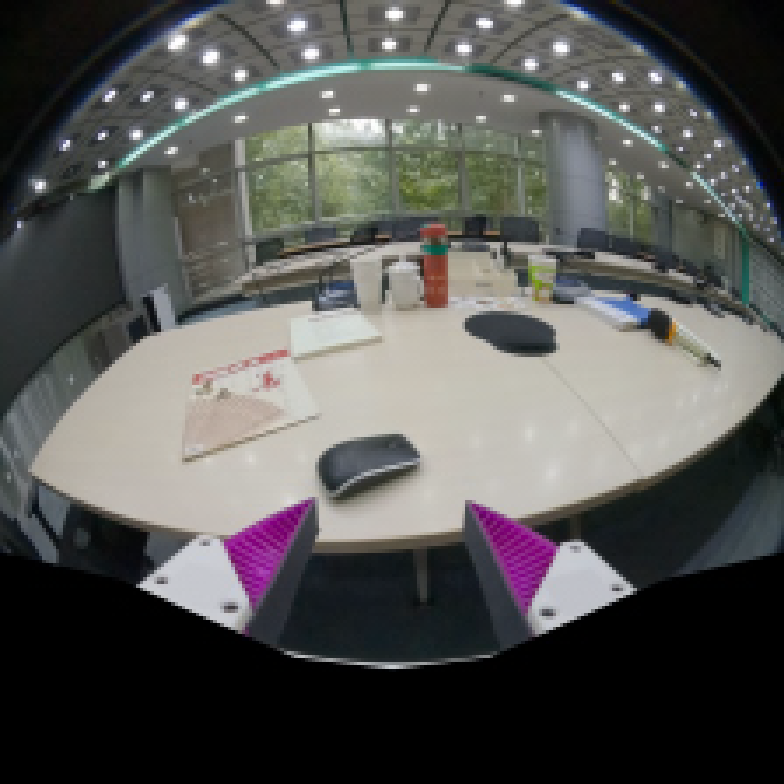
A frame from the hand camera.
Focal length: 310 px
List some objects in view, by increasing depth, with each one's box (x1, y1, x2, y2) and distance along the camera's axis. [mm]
black computer mouse: [315, 434, 420, 497]; 294 mm
magazine: [182, 350, 318, 458]; 457 mm
black mouse pad: [466, 312, 556, 357]; 588 mm
white notebook: [290, 308, 382, 360]; 655 mm
red bottle: [420, 224, 448, 308]; 698 mm
white cup: [350, 259, 382, 312]; 718 mm
white mug: [388, 259, 424, 308]; 737 mm
black chair: [392, 217, 438, 242]; 2811 mm
black chair: [350, 224, 378, 245]; 2839 mm
black chair: [578, 228, 609, 252]; 2880 mm
black chair: [462, 214, 490, 238]; 2925 mm
black chair: [500, 217, 539, 256]; 3035 mm
black chair: [609, 234, 640, 256]; 3075 mm
black chair: [304, 224, 336, 245]; 4051 mm
black chair: [256, 238, 284, 266]; 4234 mm

